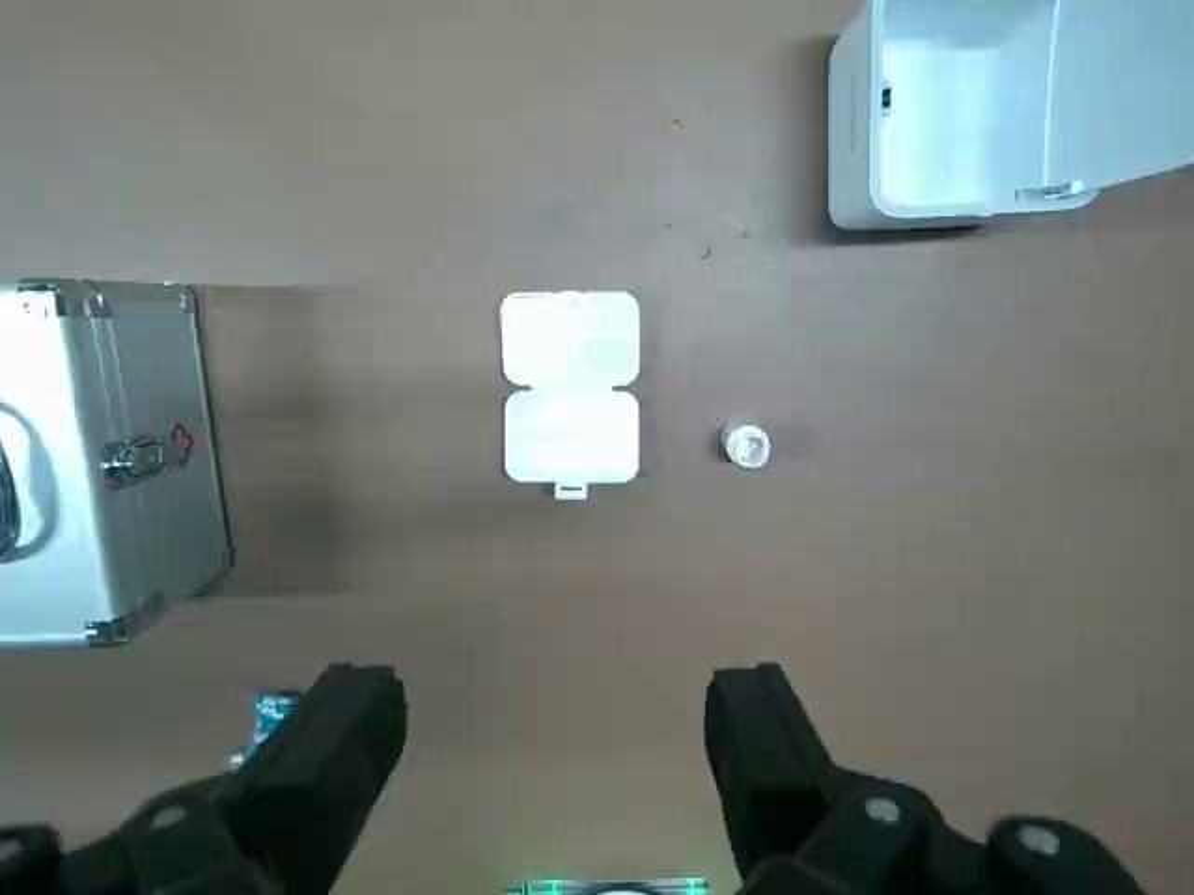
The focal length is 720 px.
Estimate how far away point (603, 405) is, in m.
0.593
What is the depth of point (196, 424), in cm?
58.6
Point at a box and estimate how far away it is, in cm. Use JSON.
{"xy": [573, 390], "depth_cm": 59.1}
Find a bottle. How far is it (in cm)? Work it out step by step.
Pixel: (747, 444)
Opposite edges: (721, 446), (771, 446)
Size in pixels = 771 − 721 = 50 px
Real size ≈ 3.9 cm
Depth = focal length × real size ÷ size in pixels = 720 × 3.9 ÷ 50 = 56.2 cm
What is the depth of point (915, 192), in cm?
55.6
